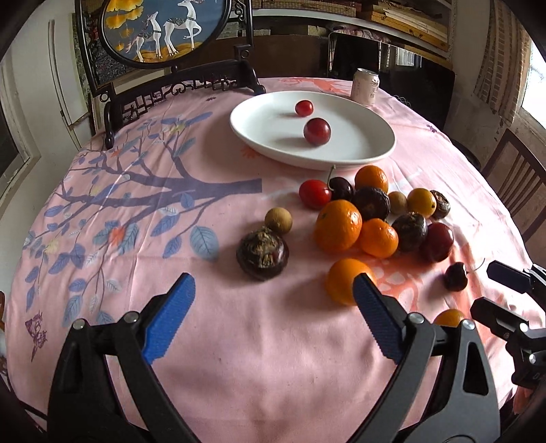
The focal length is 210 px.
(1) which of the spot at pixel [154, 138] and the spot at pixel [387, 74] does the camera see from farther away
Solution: spot at pixel [387, 74]
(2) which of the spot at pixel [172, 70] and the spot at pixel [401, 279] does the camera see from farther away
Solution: spot at pixel [172, 70]
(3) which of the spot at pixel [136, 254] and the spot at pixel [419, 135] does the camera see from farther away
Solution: spot at pixel [419, 135]
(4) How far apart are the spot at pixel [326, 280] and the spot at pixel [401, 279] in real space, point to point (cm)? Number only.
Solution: 7.9
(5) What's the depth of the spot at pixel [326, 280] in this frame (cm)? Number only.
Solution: 14.8
